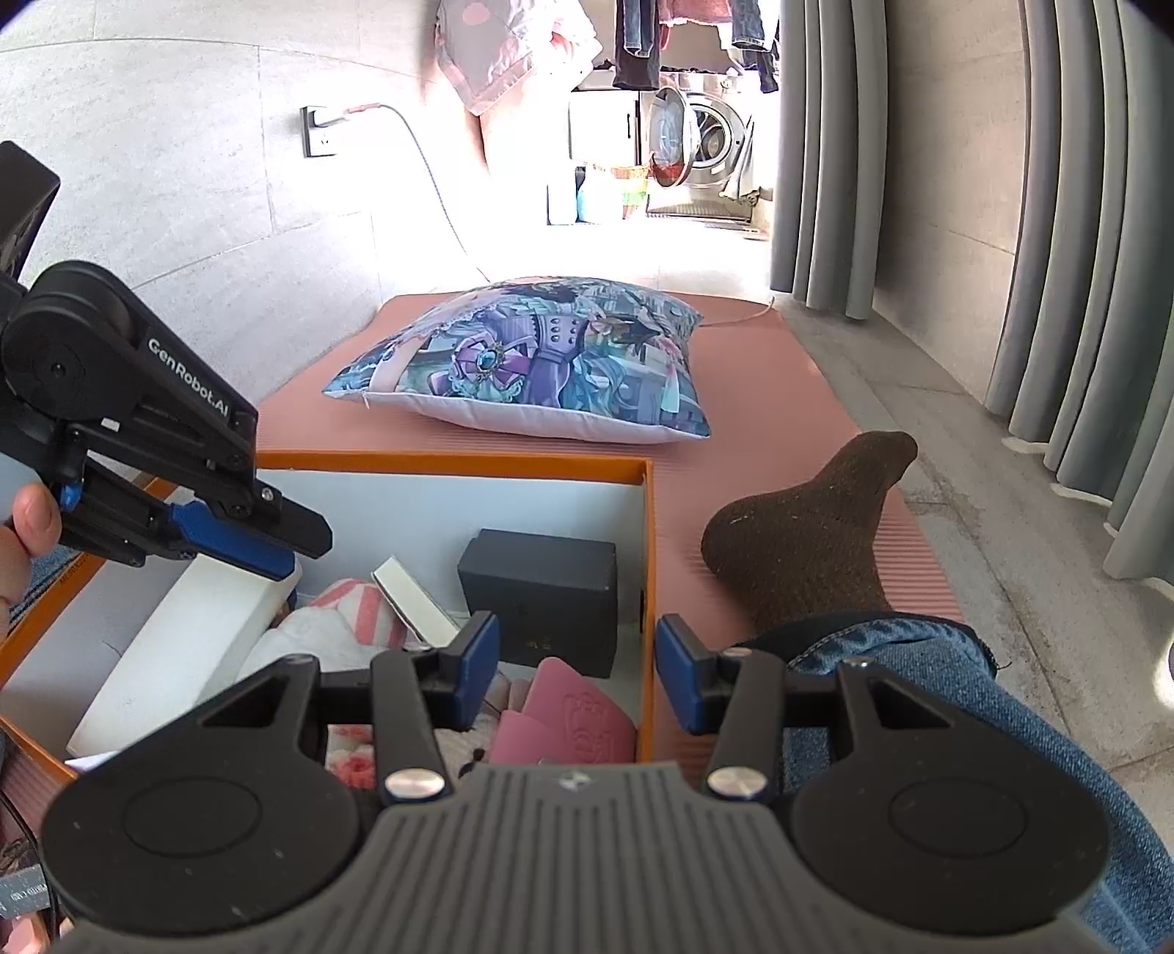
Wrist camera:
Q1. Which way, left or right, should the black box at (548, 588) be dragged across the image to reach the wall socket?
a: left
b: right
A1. a

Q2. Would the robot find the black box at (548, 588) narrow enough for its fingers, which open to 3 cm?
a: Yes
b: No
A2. b

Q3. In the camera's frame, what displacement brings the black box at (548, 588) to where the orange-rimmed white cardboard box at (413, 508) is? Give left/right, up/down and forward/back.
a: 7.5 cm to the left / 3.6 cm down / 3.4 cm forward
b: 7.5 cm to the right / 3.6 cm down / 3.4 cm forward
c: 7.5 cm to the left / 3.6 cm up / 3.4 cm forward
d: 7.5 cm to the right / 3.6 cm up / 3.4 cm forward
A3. c

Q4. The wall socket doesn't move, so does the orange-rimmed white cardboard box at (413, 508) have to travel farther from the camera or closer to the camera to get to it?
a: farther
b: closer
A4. a

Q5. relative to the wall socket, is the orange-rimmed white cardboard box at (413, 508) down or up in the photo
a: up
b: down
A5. b

